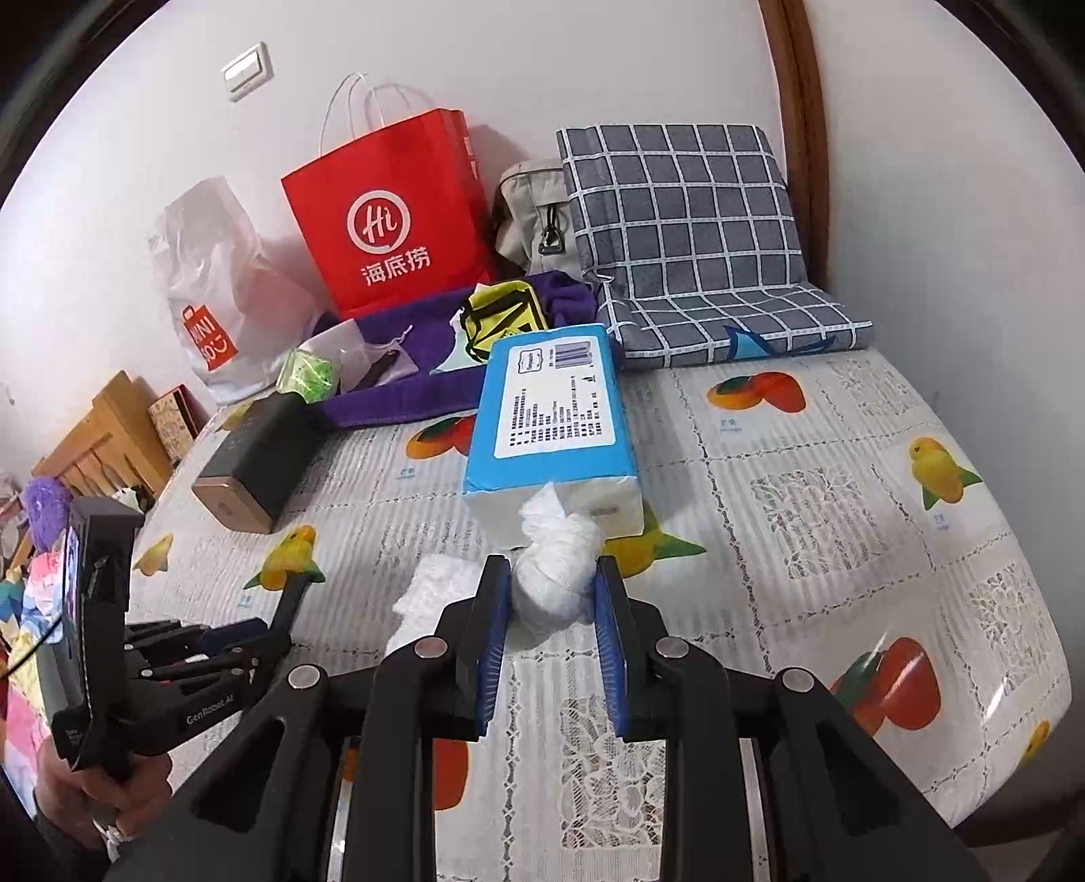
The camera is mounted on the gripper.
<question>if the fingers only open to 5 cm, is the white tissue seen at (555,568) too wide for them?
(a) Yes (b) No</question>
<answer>b</answer>
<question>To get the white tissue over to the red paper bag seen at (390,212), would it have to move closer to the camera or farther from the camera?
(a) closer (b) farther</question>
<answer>b</answer>
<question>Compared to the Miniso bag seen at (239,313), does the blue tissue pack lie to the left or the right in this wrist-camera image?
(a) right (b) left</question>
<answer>a</answer>
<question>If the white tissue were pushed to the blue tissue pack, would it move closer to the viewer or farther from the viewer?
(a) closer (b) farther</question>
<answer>b</answer>
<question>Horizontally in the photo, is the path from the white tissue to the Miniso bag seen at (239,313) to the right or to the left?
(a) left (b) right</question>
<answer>a</answer>
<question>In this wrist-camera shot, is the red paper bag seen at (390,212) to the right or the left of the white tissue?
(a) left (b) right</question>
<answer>a</answer>
